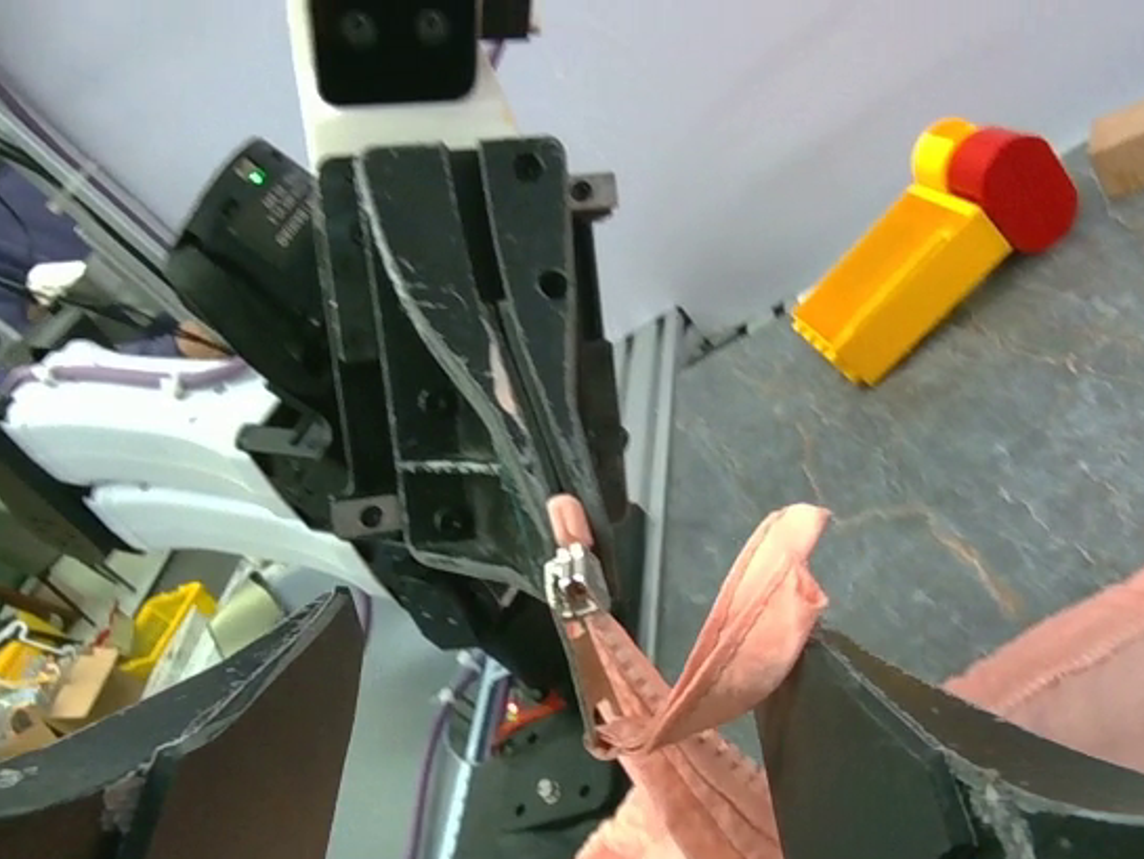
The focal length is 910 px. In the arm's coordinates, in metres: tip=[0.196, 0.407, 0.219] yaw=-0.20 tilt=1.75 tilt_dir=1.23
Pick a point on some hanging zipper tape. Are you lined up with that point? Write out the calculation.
Hanging zipper tape: at (622, 681)
Where the gripper would land if lowered straight down: (594, 647)
Error right in the picture ≈ 0.003 m
Error up in the picture ≈ -0.006 m
Picture right, in the arm's axes = (cos(yaw), sin(yaw)) = (cos(-0.20), sin(-0.20)) = (0.980, -0.199)
Picture up, in the arm's axes = (-sin(yaw), cos(yaw)) = (0.199, 0.980)
Move = error right · picture right + error up · picture up = 0.003 · (0.980, -0.199) + (-0.006) · (0.199, 0.980) = (0.002, -0.006) m
New position = tip + move = (0.196, 0.407) + (0.002, -0.006) = (0.198, 0.401) m
Distance to move = √(0.002² + (-0.006)²) = 0.006 m
Lined up (within 0.02 m)? 0.006 < 0.02, so yes
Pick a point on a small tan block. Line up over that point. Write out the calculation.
Small tan block: at (1132, 143)
Where the gripper would land if lowered straight down: (594, 647)
Error right in the picture ≈ 0.202 m
Error up in the picture ≈ 0.332 m
Picture right, in the arm's axes = (cos(yaw), sin(yaw)) = (cos(-0.20), sin(-0.20)) = (0.980, -0.199)
Picture up, in the arm's axes = (-sin(yaw), cos(yaw)) = (0.199, 0.980)
Move = error right · picture right + error up · picture up = 0.202 · (0.980, -0.199) + 0.332 · (0.199, 0.980) = (0.264, 0.285) m
New position = tip + move = (0.196, 0.407) + (0.264, 0.285) = (0.460, 0.692) m
Distance to move = √(0.264² + 0.285²) = 0.388 m
Lined up already (within 0.02 m)? 0.388 ≥ 0.02, so no
